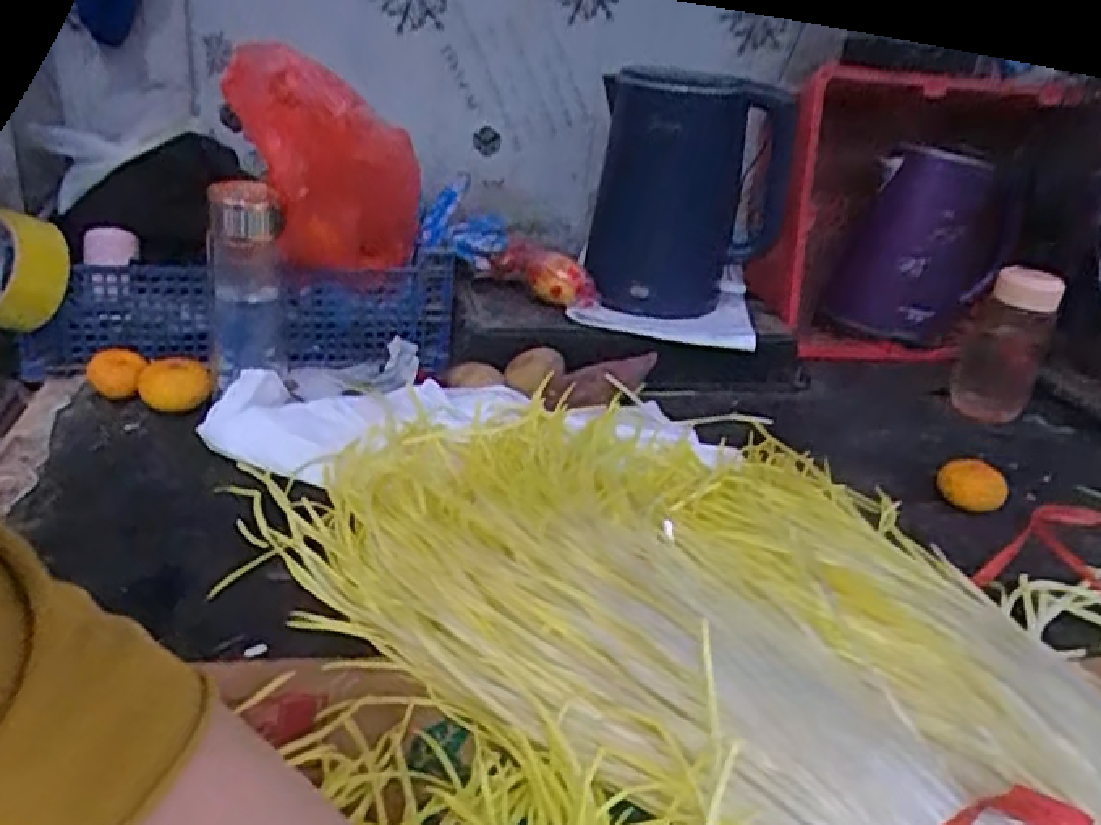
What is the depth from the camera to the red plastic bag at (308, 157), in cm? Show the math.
Opposite edges: (282, 43), (367, 271)
Actual size across the line of sight ≈ 21.9 cm
Apparent size = √((367 − 282)² + (271 − 43)²) = 243 px
Focal length ≈ 920 px
Distance = focal length × actual size ÷ apparent size = 920 × 21.9 ÷ 243 = 82.9 cm
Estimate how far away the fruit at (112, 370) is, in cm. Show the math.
Opposite edges: (85, 367), (146, 367)
Actual size across the line of sight ≈ 5.3 cm
Apparent size = 146 − 85 = 61 px
Distance = focal length × actual size ÷ apparent size = 920 × 5.3 ÷ 61 = 79.9 cm
